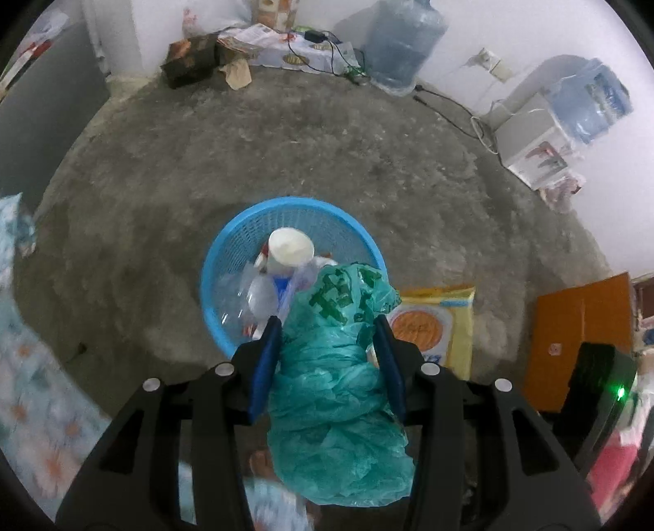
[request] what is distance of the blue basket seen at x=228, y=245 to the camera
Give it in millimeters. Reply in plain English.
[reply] Looking through the camera, the blue basket seen at x=228, y=245 is about 326mm away.
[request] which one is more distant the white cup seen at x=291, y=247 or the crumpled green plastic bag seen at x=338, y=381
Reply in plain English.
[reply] Between the white cup seen at x=291, y=247 and the crumpled green plastic bag seen at x=338, y=381, the more distant from the lens is the white cup.
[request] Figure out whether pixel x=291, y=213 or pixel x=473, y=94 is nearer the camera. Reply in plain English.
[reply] For pixel x=473, y=94 versus pixel x=291, y=213, closer to the camera is pixel x=291, y=213.
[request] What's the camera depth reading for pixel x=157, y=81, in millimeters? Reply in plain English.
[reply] The camera is separated from pixel x=157, y=81 by 571mm.
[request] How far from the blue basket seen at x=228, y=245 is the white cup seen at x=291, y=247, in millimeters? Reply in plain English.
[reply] The straight-line distance between the white cup seen at x=291, y=247 and the blue basket seen at x=228, y=245 is 95mm.
